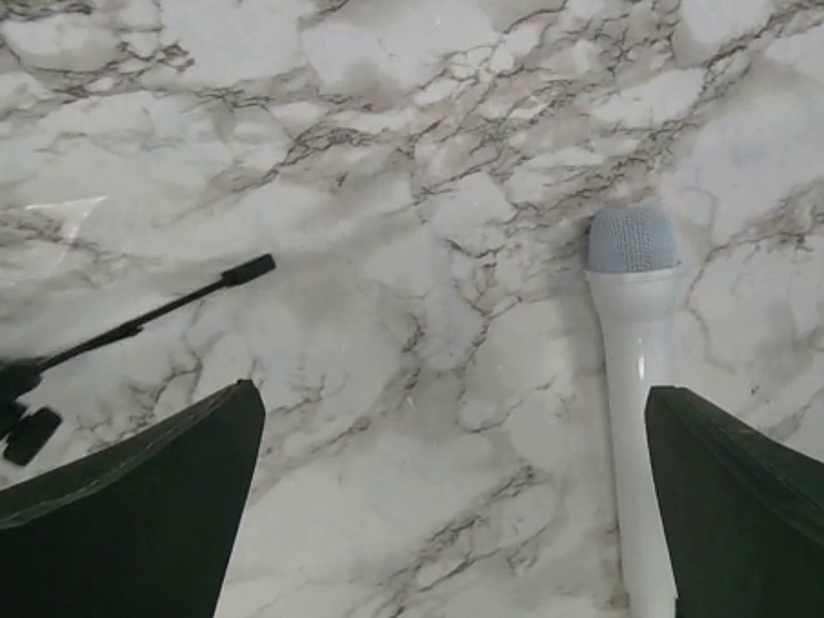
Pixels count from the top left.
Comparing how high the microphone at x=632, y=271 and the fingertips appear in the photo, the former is higher.
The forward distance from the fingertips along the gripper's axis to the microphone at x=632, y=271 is 156 millimetres.
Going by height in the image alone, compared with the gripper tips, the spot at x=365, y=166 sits higher.
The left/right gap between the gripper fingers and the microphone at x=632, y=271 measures 76 millimetres right.
